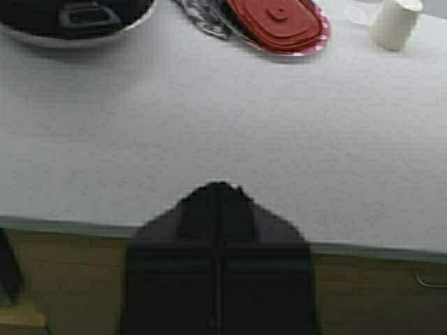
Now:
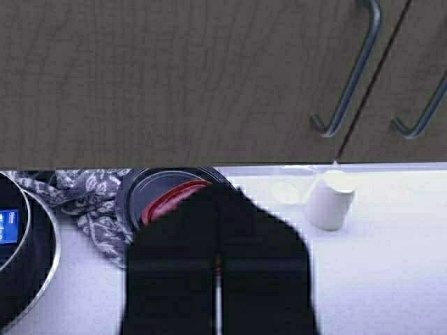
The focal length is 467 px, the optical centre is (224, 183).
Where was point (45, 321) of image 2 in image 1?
[140, 52]
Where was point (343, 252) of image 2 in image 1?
[397, 69]
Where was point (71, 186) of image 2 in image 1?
out of view
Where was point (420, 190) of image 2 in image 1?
out of view
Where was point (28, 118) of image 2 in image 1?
out of view
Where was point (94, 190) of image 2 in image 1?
out of view
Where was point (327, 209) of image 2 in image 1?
[392, 25]
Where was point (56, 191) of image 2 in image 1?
out of view
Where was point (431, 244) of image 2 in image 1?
out of view
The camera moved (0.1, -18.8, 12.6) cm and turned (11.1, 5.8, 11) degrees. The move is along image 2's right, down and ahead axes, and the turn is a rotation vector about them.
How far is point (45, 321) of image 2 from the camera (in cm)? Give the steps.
In image 1: (140, 52)
Lens distortion: small
Without the rotation = (140, 52) rotated by (-11.1, -5.8, -11) degrees = (79, 166)
Shift in y = 166 − 321 = -155 px
Pixels from centre = 166 − 183 = -17 px
Depth = (focal length × move down − pixels from centre × move ahead) ÷ shift = (467 × (-18.8) − (-17) × 12.6) ÷ (-155) = (-8779.6 − (-214.2)) ÷ (-155) = -8565.4 ÷ (-155) = 55.3 cm
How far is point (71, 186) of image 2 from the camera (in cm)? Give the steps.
In image 1: out of view, so can't triangulate
Depth by eye ≈ 60.8 cm
